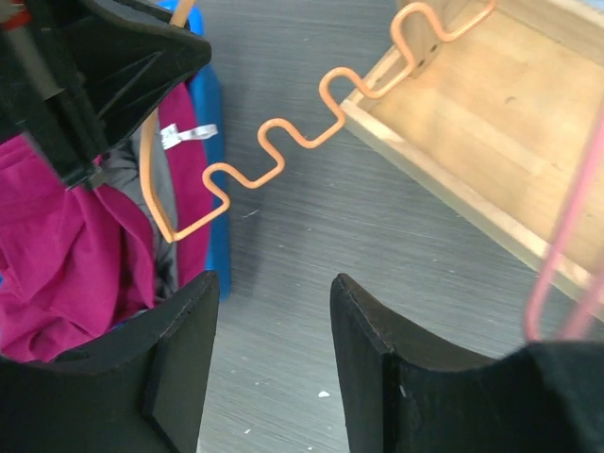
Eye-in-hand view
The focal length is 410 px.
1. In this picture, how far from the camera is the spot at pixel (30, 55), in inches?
4.7 inches
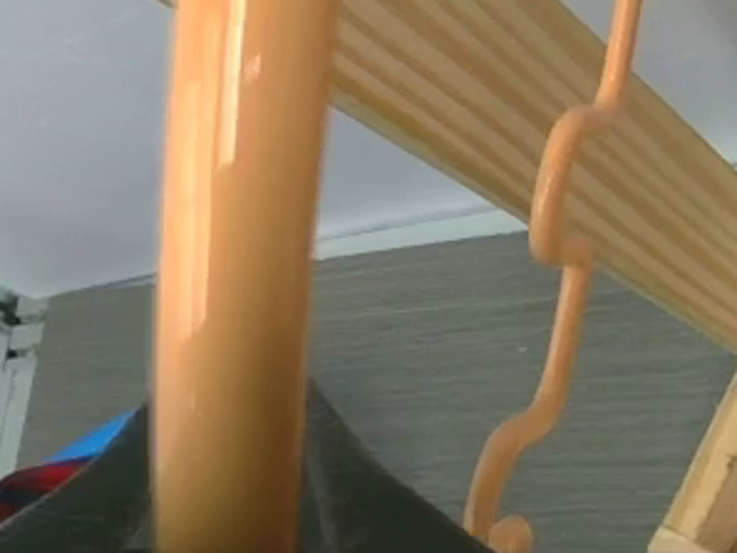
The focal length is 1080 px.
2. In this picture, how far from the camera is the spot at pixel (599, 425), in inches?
22.3 inches
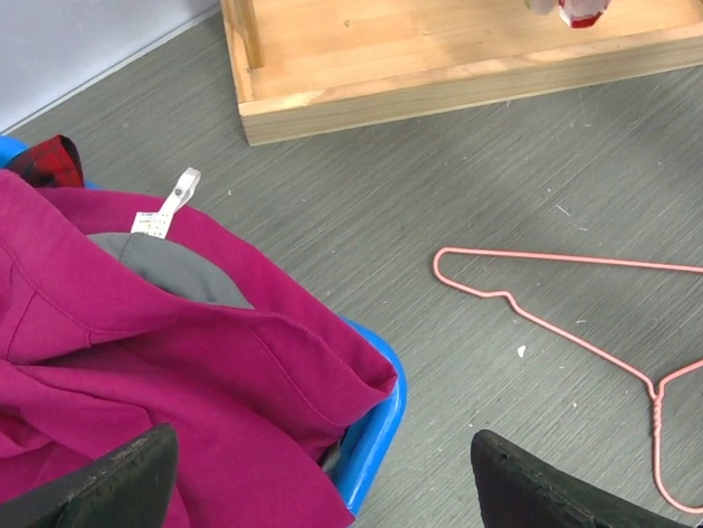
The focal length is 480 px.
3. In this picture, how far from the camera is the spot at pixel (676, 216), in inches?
18.1 inches
